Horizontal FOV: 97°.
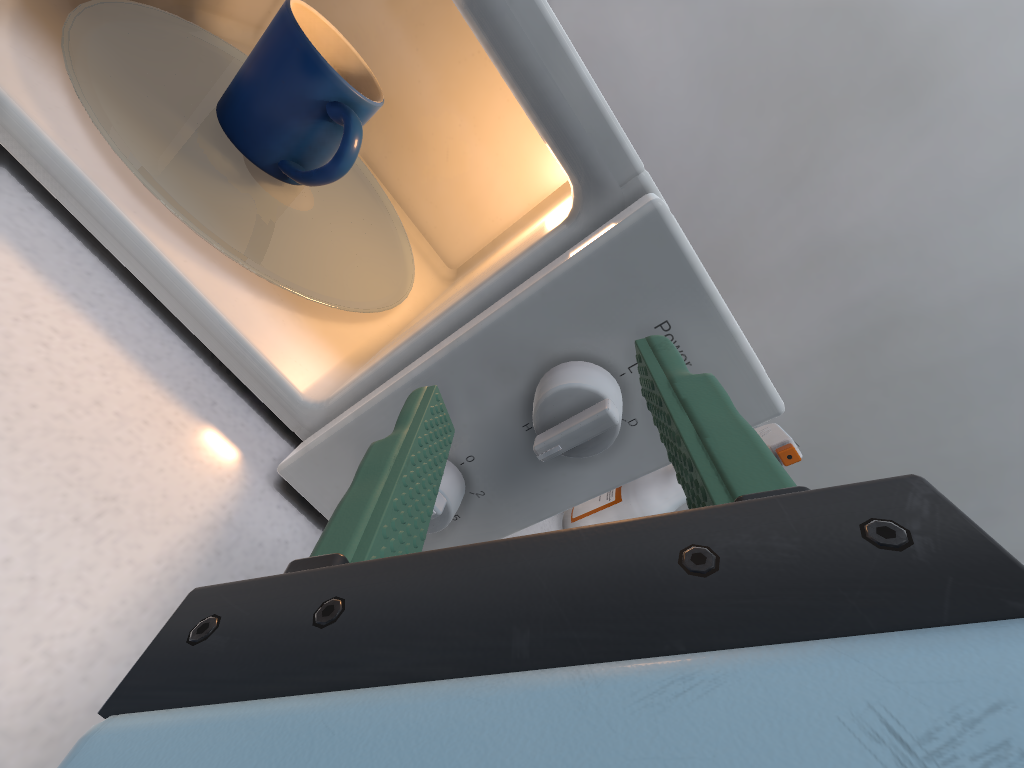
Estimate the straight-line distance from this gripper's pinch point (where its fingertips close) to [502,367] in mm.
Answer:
60

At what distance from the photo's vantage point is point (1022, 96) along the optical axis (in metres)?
0.452

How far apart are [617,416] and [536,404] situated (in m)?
0.035

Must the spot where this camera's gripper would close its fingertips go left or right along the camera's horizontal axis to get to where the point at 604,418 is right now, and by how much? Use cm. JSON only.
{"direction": "right", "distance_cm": 2.7}

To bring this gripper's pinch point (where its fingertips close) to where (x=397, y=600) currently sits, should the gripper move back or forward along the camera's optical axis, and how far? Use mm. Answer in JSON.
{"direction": "back", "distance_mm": 91}

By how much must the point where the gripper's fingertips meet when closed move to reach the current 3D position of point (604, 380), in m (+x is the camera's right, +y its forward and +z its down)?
(0.030, 0.039, -0.003)

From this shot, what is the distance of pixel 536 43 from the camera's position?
177 millimetres

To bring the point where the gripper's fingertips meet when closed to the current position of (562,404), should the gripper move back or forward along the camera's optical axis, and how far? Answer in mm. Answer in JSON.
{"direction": "forward", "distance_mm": 36}

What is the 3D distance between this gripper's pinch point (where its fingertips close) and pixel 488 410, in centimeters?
7.3

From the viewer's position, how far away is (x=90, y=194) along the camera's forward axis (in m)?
0.239

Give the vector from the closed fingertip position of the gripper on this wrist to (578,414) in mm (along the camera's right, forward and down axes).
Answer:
(18, 33, 11)

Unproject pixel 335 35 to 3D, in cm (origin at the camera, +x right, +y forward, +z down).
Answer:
(-13.3, 33.9, -26.2)

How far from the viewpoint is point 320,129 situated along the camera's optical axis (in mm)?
322

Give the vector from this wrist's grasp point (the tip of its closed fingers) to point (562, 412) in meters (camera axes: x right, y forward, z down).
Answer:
(0.012, 0.037, 0.011)

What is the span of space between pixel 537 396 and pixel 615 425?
3.7cm

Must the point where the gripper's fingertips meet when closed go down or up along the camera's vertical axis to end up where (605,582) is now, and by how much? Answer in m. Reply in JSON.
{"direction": "down", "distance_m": 0.023}

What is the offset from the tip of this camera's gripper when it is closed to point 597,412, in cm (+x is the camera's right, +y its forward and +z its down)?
(2.4, 2.4, 1.0)

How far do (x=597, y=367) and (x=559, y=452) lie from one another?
1.64 inches

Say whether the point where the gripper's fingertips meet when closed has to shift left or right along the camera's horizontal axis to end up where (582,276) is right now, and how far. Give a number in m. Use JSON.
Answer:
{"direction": "right", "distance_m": 0.020}

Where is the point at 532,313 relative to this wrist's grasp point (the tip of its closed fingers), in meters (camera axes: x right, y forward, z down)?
(0.000, 0.043, -0.032)
